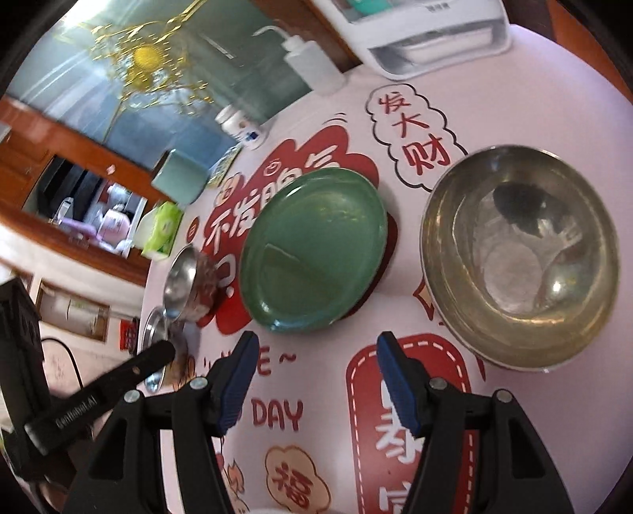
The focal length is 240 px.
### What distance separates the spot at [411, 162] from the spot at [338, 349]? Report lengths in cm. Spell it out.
nineteen centimetres

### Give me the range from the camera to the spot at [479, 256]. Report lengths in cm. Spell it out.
eleven centimetres

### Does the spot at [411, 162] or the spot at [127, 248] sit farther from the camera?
the spot at [127, 248]

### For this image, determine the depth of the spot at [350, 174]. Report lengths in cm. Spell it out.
twenty-two centimetres

